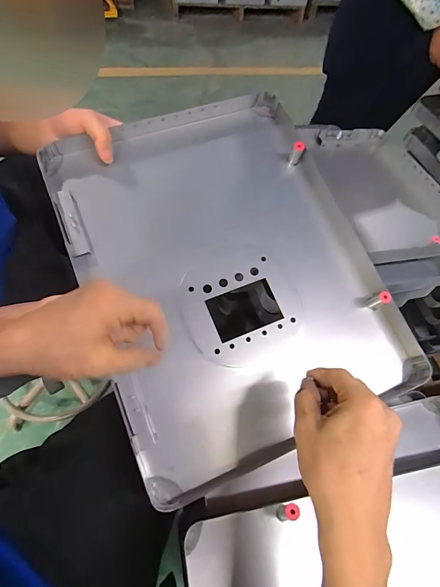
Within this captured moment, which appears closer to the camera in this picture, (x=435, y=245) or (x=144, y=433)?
(x=144, y=433)

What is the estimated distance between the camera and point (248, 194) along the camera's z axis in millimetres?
491

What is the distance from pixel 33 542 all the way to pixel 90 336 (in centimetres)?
29.8

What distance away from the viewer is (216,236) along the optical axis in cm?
47.0

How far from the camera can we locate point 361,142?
77.0cm

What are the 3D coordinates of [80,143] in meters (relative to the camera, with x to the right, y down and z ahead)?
(-0.189, -0.204, 0.466)

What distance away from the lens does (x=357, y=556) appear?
8.34 inches

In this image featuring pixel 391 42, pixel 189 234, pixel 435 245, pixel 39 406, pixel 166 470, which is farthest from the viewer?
pixel 39 406

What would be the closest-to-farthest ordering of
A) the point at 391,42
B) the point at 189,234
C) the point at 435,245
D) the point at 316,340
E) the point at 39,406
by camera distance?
the point at 316,340 < the point at 189,234 < the point at 435,245 < the point at 391,42 < the point at 39,406

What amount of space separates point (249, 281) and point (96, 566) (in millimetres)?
378

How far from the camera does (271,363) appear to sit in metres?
0.41

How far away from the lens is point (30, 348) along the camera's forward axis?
256mm

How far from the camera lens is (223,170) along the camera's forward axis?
0.49m

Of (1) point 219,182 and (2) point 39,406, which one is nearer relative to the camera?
(1) point 219,182

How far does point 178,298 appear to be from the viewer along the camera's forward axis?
42.6 cm

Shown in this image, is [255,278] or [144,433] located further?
[255,278]

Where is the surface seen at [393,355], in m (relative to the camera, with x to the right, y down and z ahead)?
(0.224, 0.080, 0.432)

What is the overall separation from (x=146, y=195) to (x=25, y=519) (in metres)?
0.43

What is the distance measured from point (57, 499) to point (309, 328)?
0.37 metres

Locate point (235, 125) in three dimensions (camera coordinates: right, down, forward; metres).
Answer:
(0.025, -0.255, 0.516)

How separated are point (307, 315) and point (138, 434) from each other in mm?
246

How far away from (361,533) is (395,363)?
0.26m

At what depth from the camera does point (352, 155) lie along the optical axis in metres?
0.79
